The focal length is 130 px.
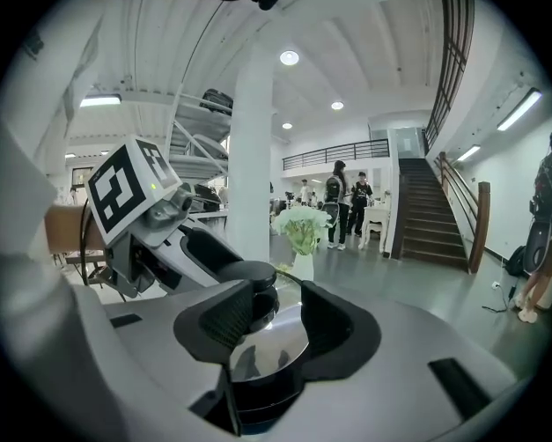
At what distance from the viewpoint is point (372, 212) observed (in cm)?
202.0

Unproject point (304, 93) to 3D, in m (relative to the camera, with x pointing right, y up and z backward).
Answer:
(1.232, 5.548, -4.377)

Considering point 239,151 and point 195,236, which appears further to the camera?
point 239,151

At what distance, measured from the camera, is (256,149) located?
0.879 metres

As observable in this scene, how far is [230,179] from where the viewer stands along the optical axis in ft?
2.989

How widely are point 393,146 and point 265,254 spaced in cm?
244.1

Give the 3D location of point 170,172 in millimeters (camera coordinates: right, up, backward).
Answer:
(-118, 54, -120)

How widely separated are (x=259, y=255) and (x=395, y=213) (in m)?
2.050

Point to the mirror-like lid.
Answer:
[275,335]

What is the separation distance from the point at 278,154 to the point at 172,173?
843.4 centimetres

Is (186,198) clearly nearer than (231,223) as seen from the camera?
Yes

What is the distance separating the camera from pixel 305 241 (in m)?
0.368

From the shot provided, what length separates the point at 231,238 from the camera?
0.951 metres

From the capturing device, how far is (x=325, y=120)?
5737mm

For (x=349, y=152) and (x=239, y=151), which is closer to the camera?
(x=239, y=151)

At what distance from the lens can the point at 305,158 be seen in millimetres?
7012

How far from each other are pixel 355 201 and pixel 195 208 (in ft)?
9.686

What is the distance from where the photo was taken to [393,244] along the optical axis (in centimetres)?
164.4
